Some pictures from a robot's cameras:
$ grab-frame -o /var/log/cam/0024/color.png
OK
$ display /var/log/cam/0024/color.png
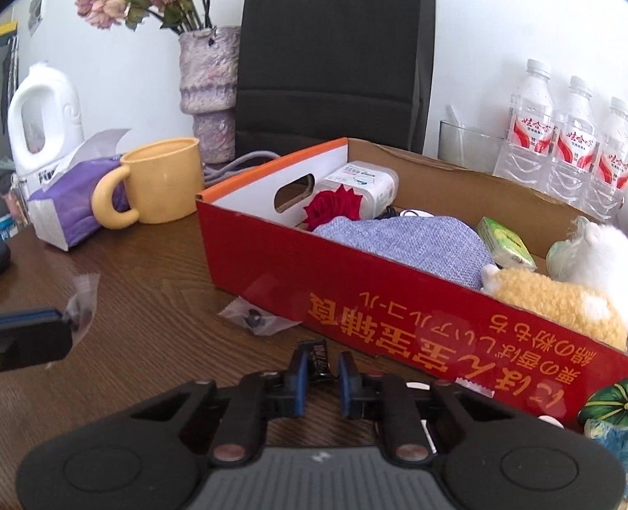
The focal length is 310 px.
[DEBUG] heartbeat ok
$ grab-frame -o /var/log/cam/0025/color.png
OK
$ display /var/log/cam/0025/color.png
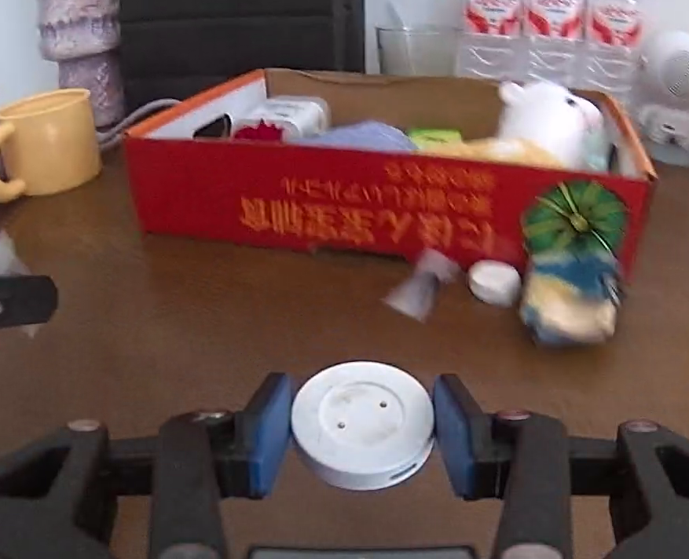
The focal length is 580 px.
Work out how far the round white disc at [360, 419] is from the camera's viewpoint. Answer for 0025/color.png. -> It's about 5.2 inches away.
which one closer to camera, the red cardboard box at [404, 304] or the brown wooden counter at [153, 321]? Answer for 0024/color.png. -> The red cardboard box is closest.
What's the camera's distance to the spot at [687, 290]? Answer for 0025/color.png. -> 12.3 inches.
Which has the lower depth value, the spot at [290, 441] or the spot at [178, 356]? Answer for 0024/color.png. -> Going with the spot at [290, 441].
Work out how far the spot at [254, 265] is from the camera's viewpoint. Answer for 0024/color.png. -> Approximately 7.3 inches.
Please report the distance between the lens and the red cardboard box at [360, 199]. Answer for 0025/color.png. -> About 13.1 inches from the camera.
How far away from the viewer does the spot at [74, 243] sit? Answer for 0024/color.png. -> Close to 10.7 inches.
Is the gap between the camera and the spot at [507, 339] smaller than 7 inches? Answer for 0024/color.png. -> Yes.
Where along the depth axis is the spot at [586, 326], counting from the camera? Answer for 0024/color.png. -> Around 4.4 inches.
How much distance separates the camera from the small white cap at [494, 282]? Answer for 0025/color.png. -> It's 12.3 inches away.
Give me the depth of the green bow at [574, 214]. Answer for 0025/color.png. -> That's 11.8 inches.
